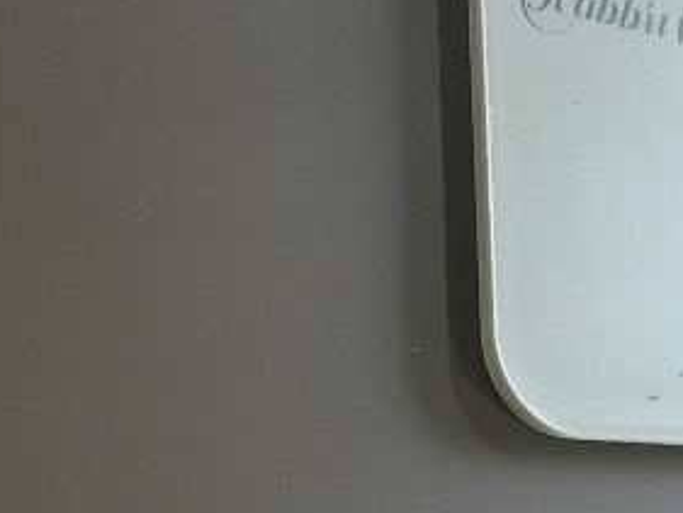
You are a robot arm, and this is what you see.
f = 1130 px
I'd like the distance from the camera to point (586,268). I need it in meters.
The depth is 0.43m.

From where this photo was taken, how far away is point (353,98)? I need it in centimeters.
I'd say 40cm.

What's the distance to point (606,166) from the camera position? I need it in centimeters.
Depth: 45cm.

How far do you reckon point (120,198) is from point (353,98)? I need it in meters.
The distance is about 0.10m.

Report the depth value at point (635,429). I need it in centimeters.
Approximately 42cm.

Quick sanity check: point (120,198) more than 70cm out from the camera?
No

